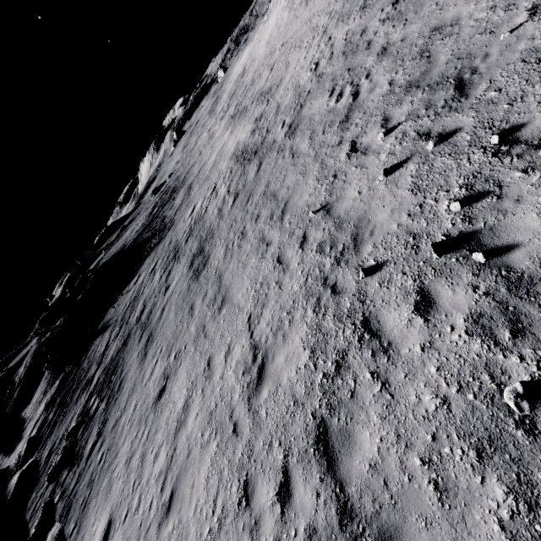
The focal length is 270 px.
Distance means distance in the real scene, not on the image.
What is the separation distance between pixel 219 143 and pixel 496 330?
104 feet

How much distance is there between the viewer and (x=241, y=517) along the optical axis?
5266 millimetres

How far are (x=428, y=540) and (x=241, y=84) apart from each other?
167ft

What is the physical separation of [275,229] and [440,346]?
266 inches

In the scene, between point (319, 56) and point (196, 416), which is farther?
point (319, 56)

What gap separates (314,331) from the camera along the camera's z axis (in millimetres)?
6125

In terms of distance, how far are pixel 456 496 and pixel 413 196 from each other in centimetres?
505

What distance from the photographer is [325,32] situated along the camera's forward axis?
54.4 feet

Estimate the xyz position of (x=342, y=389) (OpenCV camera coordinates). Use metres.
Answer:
(1.32, 2.17, 4.95)

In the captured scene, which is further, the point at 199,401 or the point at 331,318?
the point at 199,401

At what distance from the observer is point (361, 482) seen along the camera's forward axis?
4.03m

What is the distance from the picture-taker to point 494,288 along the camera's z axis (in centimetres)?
391

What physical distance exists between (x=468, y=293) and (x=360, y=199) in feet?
12.3

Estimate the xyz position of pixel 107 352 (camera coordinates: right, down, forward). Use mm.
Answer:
(-11383, 5765, 18922)

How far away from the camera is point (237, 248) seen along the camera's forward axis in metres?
11.7

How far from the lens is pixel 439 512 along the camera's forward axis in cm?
326

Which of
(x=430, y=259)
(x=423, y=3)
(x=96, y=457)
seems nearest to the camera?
(x=430, y=259)

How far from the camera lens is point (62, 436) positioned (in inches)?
657

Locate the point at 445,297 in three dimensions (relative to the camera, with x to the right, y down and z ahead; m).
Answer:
(2.82, 0.44, 4.34)

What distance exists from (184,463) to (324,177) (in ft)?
30.9

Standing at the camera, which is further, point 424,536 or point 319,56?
point 319,56

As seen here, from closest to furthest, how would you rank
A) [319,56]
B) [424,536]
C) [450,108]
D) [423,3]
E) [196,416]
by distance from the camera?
[424,536]
[450,108]
[196,416]
[423,3]
[319,56]

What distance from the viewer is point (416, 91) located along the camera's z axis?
7.34 meters
